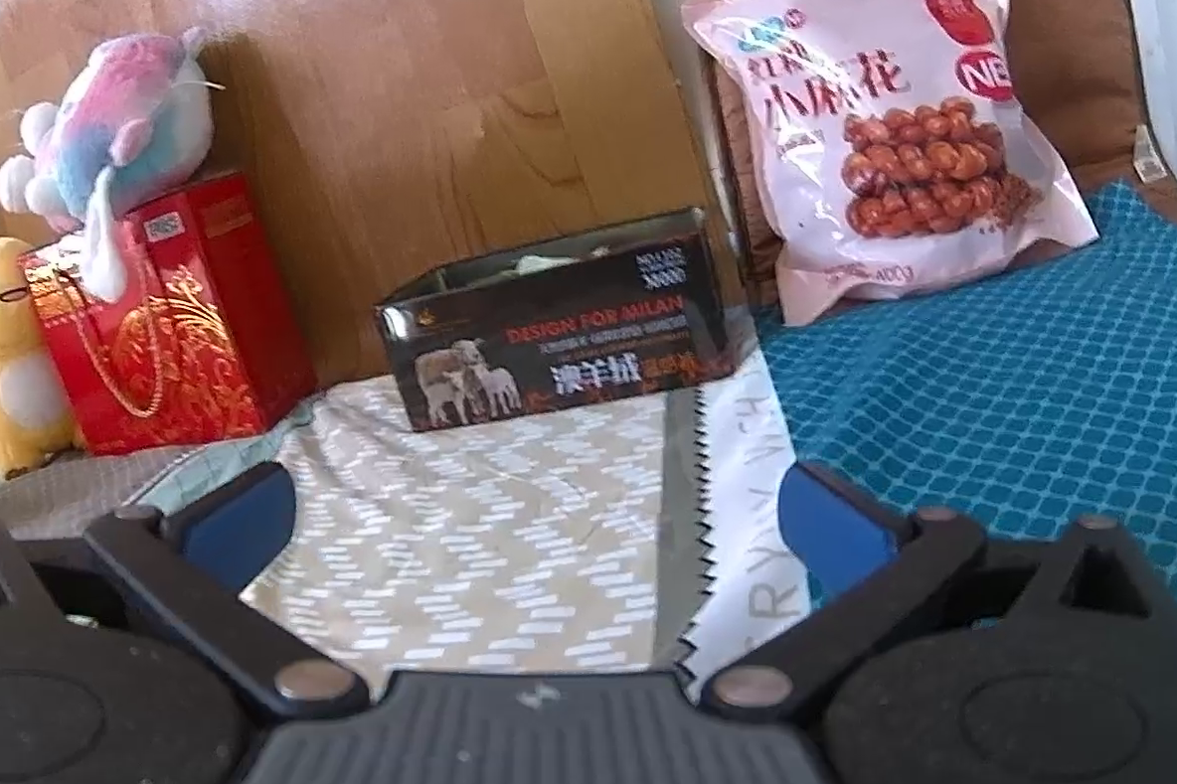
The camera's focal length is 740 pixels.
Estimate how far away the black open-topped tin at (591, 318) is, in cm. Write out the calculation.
Actual span ~ 19.5 cm
Opposite edges: (390, 361), (715, 292)
Span in pixels = sqrt((715 - 390)**2 + (361 - 292)**2) = 332 px
Depth = focal length * actual span / span in pixels = 740 * 19.5 / 332 = 43.5 cm
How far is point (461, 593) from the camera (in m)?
0.273
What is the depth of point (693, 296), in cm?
39.2
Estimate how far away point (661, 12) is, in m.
0.502
